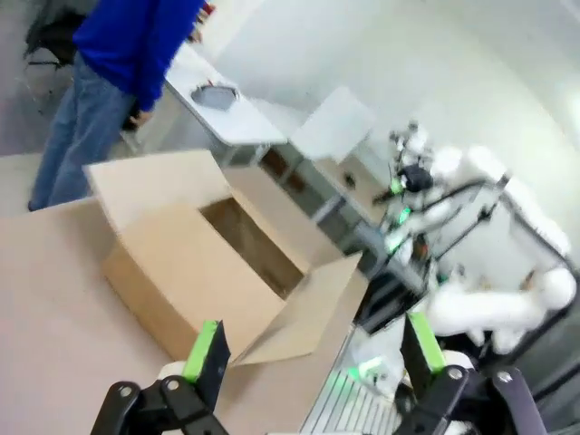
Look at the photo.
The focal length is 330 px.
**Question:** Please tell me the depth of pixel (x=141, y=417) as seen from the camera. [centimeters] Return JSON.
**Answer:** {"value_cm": 8.4}

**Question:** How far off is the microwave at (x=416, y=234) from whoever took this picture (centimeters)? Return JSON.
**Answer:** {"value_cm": null}

